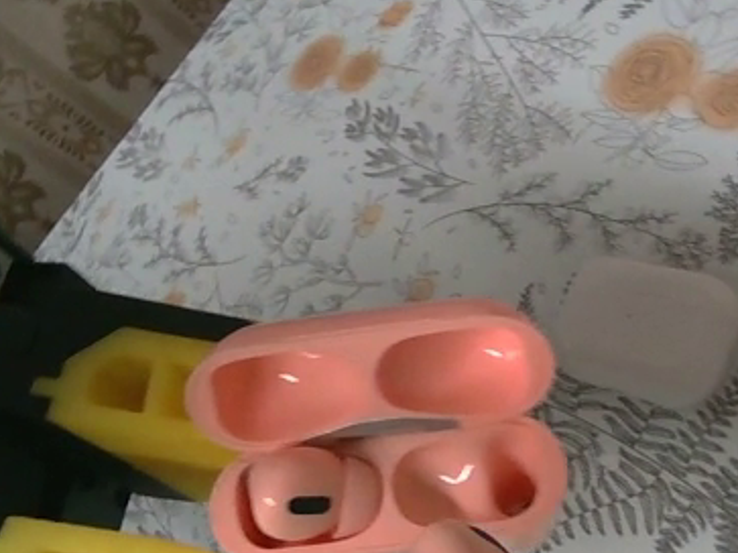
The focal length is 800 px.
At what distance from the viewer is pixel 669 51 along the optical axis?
0.315 meters

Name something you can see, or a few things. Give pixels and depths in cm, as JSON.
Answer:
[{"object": "open coral case", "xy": [383, 395], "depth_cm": 13.0}, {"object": "white case", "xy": [647, 334], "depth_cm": 24.1}]

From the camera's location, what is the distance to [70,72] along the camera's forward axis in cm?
62.1

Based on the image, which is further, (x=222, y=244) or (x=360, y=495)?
(x=222, y=244)

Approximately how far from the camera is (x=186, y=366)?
14.9cm

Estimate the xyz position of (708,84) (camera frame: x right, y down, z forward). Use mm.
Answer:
(131, -74, 296)

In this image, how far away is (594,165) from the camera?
1.023 ft

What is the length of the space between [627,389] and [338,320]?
0.152 metres

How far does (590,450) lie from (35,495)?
0.548 ft

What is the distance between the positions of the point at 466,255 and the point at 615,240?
0.215 feet

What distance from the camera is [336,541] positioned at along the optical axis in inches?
5.09

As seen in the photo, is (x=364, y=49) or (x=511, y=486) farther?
(x=364, y=49)

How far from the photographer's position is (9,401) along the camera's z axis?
5.63 inches

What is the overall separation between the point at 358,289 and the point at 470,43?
0.138 m

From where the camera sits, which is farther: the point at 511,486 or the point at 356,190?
the point at 356,190

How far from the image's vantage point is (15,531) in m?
0.132

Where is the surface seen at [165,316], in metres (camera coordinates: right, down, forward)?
(-0.037, 0.007, 0.152)

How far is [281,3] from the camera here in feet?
1.752
